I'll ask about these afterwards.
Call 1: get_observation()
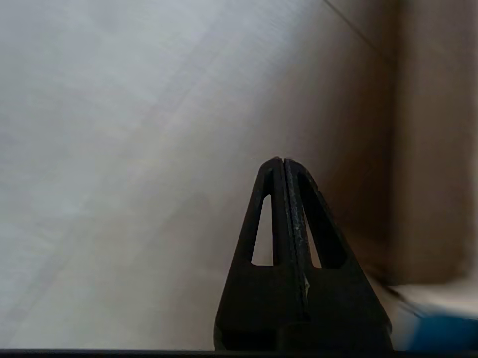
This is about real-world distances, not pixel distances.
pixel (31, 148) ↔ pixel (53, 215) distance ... 4.8 centimeters
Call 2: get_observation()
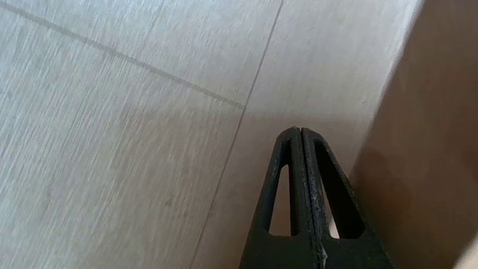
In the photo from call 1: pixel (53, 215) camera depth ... 23.5 centimeters
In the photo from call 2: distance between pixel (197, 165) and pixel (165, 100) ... 6.7 centimeters
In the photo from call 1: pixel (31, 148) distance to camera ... 22.5 centimeters
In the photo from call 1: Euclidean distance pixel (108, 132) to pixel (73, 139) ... 2.3 centimeters
